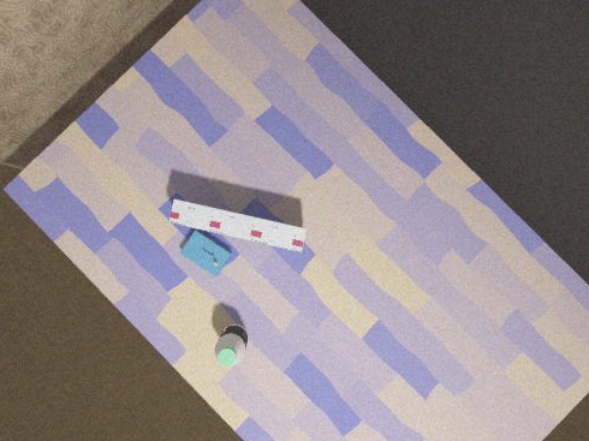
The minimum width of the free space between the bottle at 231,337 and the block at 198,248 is 4.1 in.
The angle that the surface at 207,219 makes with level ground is 0 degrees.
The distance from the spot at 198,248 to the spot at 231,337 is 7.6 in.
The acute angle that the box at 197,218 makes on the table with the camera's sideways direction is 13 degrees.
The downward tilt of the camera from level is 87 degrees.
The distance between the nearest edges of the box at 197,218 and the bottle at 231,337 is 6.9 in.
